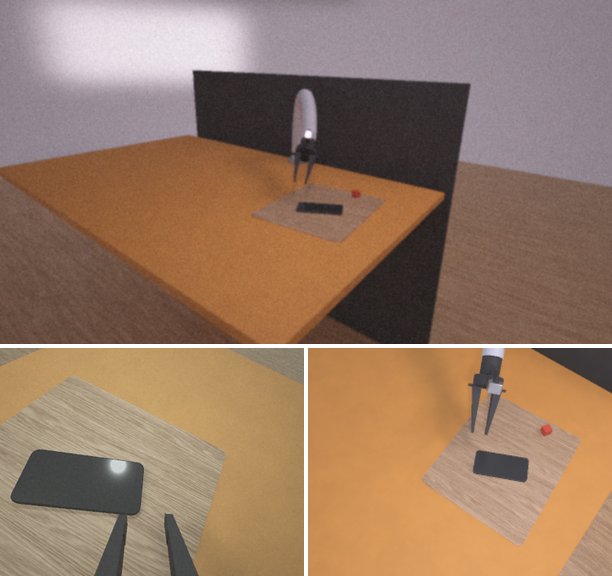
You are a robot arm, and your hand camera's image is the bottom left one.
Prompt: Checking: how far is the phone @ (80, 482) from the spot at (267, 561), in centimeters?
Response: That's roughly 25.2 cm.

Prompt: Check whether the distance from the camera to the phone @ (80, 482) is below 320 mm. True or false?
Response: True.

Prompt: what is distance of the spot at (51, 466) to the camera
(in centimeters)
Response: The spot at (51, 466) sits about 20.8 cm away.

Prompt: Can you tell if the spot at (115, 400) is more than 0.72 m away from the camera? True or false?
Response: False.

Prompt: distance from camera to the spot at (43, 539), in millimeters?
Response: That's 177 mm.

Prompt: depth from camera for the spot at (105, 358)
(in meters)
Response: Maybe 0.353 m.

